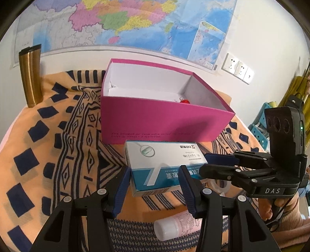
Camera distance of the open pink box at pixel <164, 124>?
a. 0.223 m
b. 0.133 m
a
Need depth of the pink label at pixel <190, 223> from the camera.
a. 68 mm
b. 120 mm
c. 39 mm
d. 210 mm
b
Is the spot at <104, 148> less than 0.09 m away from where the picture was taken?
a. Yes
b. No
b
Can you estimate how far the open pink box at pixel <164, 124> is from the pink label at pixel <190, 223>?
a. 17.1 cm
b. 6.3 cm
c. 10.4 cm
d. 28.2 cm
a
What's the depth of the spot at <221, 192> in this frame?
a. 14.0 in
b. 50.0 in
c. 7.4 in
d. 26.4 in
c
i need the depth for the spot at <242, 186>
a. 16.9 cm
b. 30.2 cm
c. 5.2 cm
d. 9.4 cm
d
